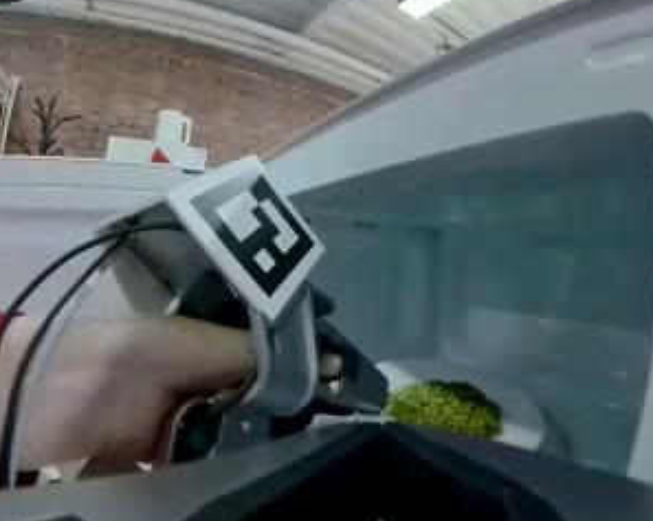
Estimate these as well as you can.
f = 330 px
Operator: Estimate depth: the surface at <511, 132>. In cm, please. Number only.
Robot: 7.0
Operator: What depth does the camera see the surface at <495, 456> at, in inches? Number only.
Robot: 2.9
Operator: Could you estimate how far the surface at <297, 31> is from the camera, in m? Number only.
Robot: 2.198
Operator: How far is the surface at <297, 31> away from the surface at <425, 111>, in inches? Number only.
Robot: 105.7
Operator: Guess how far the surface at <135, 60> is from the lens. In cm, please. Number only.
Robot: 193.6
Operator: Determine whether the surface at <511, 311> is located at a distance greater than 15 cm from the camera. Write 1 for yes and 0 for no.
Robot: 1
